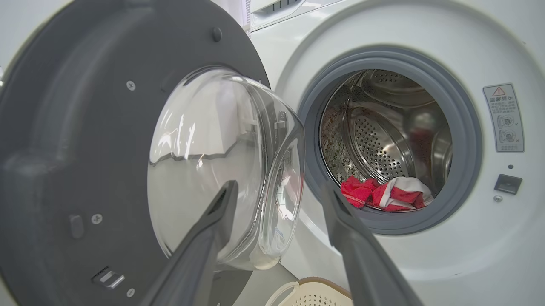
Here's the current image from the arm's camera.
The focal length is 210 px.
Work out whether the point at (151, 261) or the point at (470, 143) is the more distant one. point at (470, 143)
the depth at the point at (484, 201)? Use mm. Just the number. 256
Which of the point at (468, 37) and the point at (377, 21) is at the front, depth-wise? point at (468, 37)
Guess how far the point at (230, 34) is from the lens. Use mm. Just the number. 272
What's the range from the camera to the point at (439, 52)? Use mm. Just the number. 253
